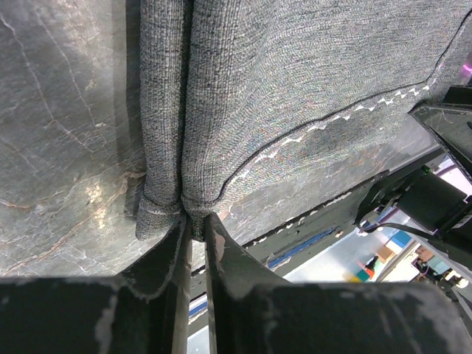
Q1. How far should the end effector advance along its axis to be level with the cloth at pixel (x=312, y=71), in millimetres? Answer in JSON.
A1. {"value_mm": 55}

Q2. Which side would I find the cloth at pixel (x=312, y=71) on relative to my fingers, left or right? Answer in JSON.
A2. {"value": "right"}

